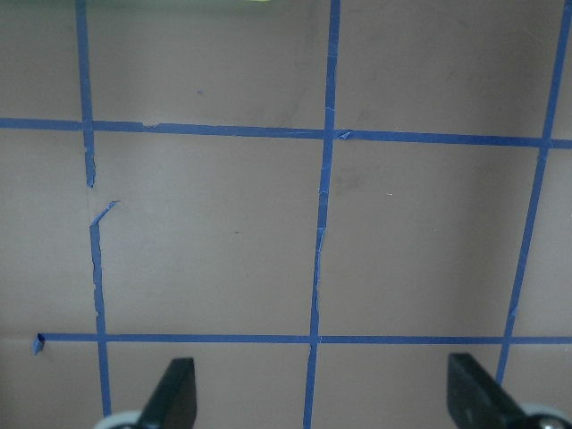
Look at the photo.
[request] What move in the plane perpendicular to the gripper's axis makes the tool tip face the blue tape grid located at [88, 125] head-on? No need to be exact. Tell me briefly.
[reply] Shift it 21cm to the left and 12cm up.
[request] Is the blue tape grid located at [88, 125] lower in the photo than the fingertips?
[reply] No.
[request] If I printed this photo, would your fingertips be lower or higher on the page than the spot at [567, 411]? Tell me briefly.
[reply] In the photo, the fingertips appear higher than the spot at [567, 411].
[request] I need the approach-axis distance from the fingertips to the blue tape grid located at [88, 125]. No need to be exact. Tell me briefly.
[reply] 26cm along the approach axis.
